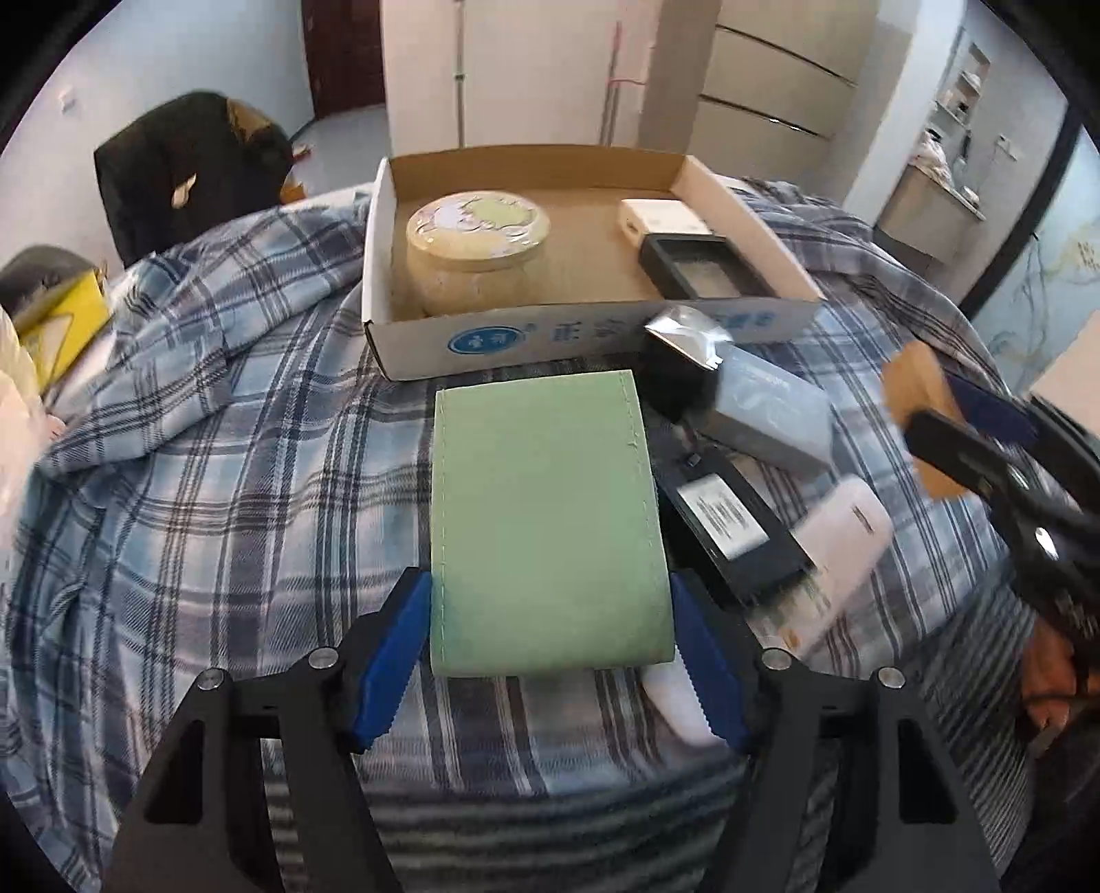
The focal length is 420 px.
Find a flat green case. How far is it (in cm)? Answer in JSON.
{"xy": [547, 523], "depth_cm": 12.0}
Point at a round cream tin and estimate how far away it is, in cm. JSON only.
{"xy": [478, 248], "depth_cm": 16.0}
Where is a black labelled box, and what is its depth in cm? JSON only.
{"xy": [729, 523], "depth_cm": 13.4}
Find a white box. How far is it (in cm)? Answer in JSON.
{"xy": [664, 217], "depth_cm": 23.8}
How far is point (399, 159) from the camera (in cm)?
22.2
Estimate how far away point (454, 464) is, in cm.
13.0
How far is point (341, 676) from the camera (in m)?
0.069
